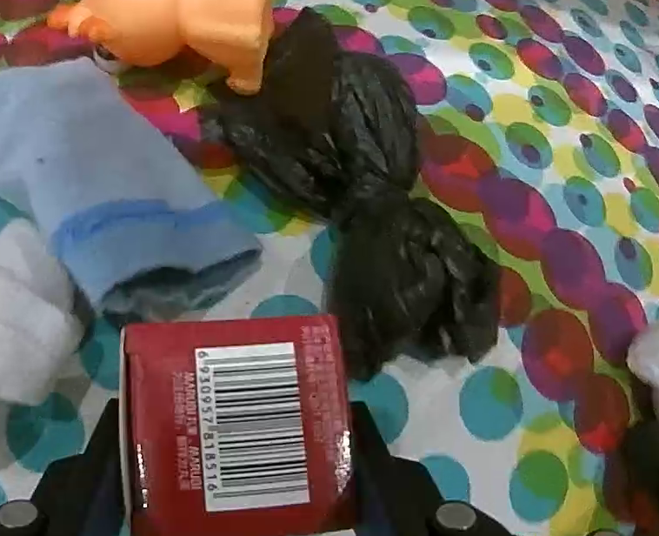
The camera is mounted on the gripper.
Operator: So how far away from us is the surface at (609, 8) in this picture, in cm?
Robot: 29.4 cm
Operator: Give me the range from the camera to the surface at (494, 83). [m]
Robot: 0.228 m
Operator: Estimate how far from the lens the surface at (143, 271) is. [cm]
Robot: 10.9 cm
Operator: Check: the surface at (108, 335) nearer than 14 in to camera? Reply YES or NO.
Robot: YES
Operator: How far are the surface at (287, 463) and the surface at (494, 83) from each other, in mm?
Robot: 199 mm
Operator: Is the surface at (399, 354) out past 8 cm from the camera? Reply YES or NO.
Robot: YES
